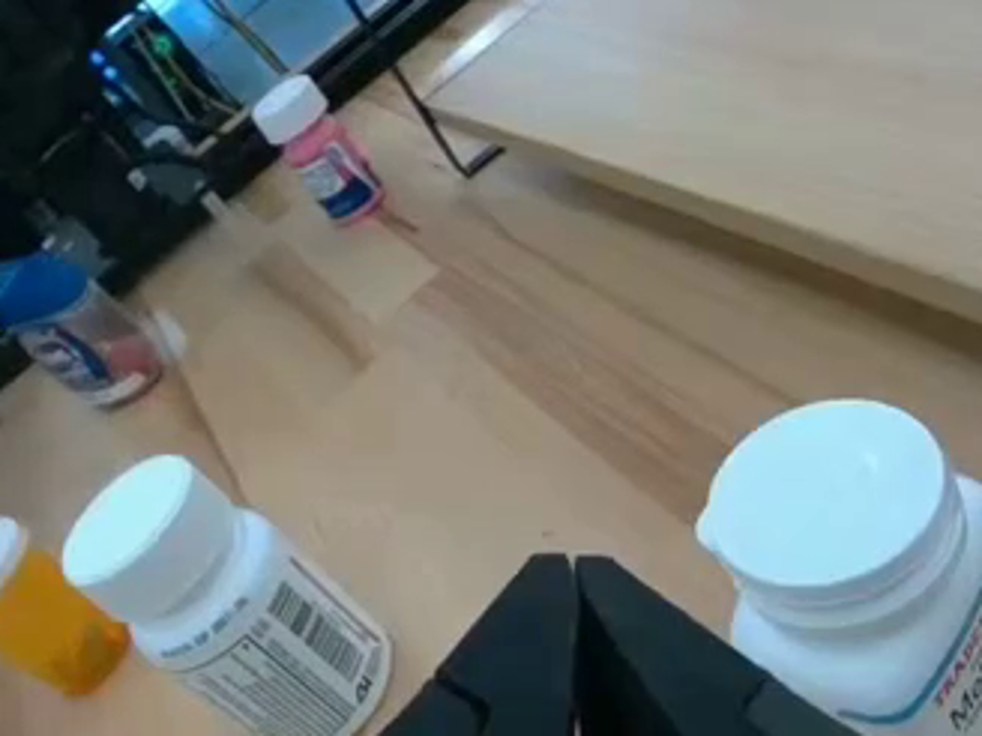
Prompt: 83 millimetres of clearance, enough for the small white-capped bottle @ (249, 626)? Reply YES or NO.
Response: YES

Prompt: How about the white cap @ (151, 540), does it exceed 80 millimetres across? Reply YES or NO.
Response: NO

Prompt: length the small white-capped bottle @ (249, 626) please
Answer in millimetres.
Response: At full length, the small white-capped bottle @ (249, 626) measures close to 102 millimetres.

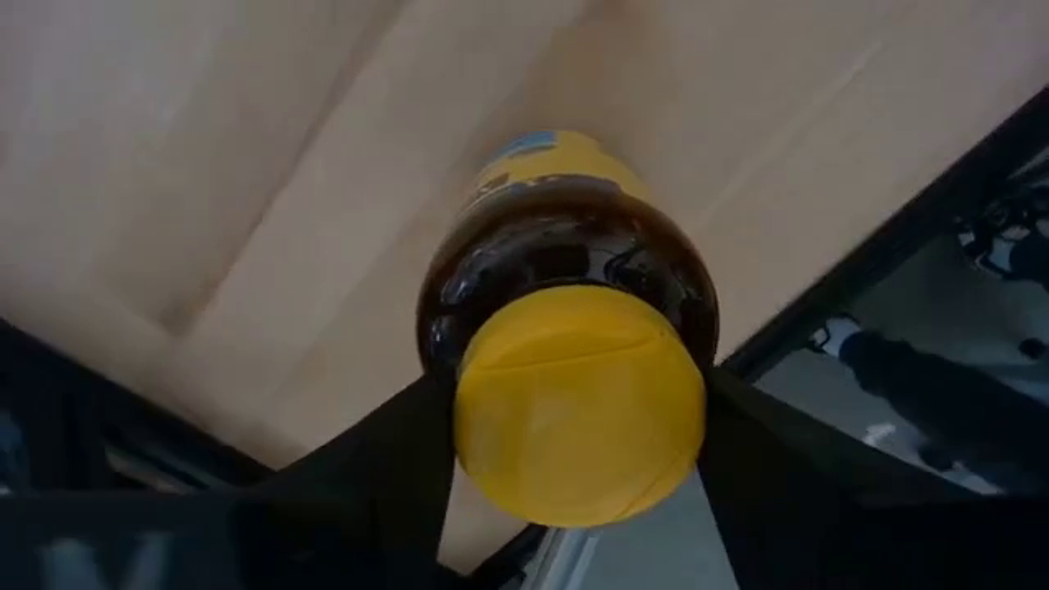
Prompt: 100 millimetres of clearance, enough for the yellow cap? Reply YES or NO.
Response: YES

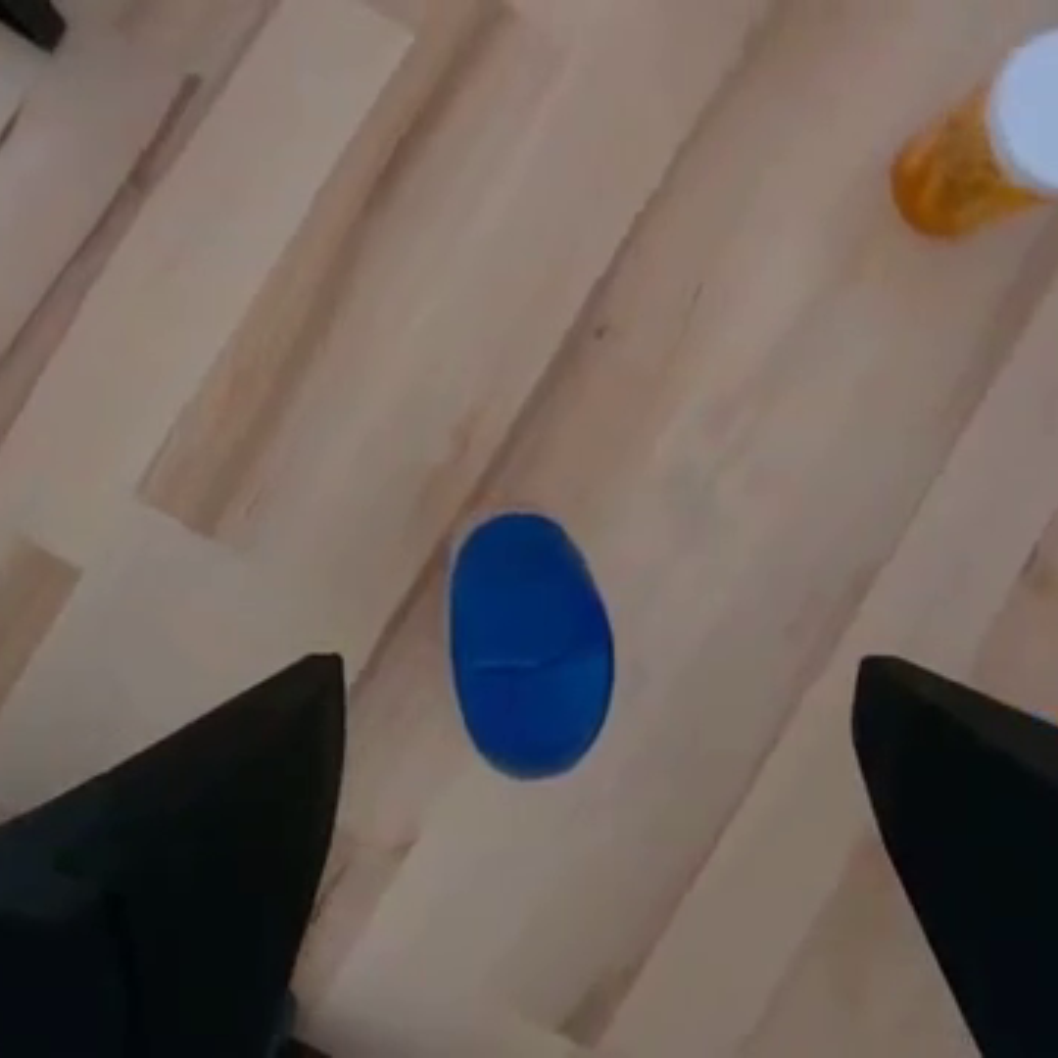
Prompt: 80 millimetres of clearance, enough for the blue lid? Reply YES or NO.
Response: YES

